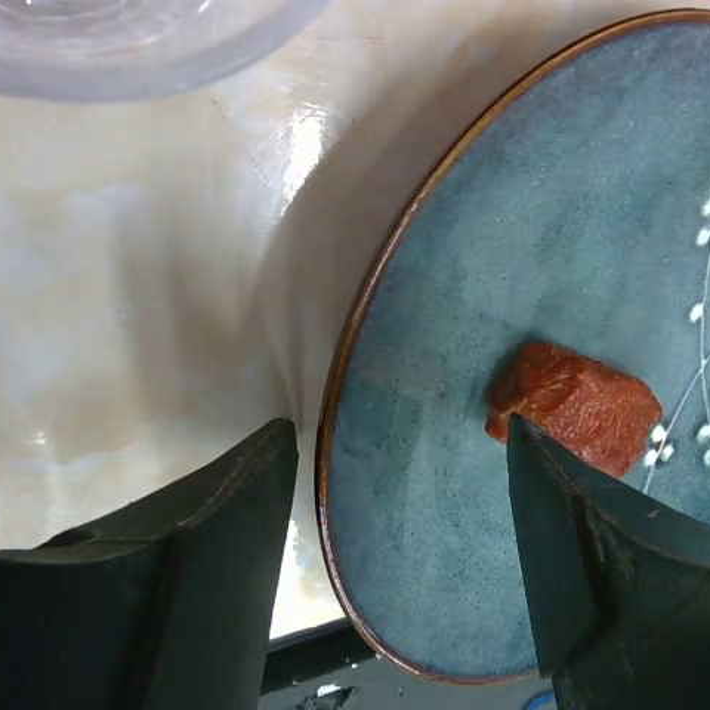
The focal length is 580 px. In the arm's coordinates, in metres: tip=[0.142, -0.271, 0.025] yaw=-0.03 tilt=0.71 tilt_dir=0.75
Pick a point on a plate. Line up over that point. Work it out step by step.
Plate: pixel (635, 213)
Spot straight below the gripper: (398, 429)
Gap right in the image ≈ 0.086 m
Gap up in the image ≈ 0.048 m
Image right, in the arm's axes = (cos(yaw), sin(yaw)) = (cos(-0.03), sin(-0.03)) = (1.000, -0.030)
Image up, in the arm's axes = (-sin(yaw), cos(yaw)) = (0.030, 1.000)
Move = gap right * image right + gap up * image up = 0.086 * (1.000, -0.030) + 0.048 * (0.030, 1.000) = (0.087, 0.045) m
Goal = tip + move = (0.142, -0.271) + (0.087, 0.045) = (0.229, -0.226) m
Length of the move = sqrt(0.087^2 + 0.045^2) = 0.098 m
Lined up before the move (within 0.02 m)? 0.098 >= 0.02, so no
